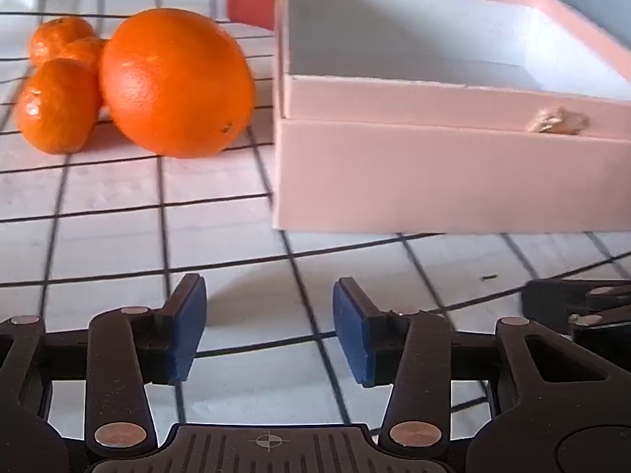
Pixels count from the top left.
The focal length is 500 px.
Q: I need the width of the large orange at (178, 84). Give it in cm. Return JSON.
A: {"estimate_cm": 6.9}
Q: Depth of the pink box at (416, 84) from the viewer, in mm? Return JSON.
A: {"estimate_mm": 168}
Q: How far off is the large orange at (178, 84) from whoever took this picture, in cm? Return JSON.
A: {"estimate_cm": 20.5}
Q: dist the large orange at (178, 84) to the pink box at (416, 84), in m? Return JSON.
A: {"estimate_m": 0.096}
